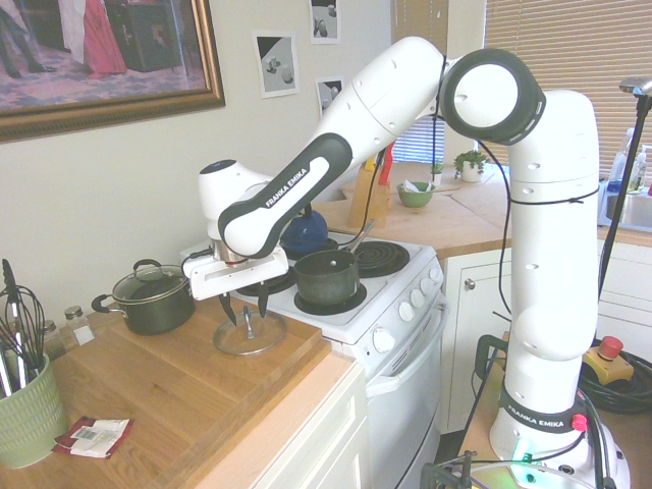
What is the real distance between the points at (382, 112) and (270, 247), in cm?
26.2
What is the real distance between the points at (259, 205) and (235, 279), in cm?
25.3
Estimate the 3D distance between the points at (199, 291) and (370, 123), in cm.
45.8
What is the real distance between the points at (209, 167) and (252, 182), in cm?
8.3
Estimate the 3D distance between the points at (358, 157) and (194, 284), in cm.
40.6
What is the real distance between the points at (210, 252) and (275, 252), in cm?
12.6
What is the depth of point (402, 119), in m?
0.572
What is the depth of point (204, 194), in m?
0.713
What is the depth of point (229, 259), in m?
0.766
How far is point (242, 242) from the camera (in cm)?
63.2
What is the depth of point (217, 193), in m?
0.704
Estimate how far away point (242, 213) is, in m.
0.620
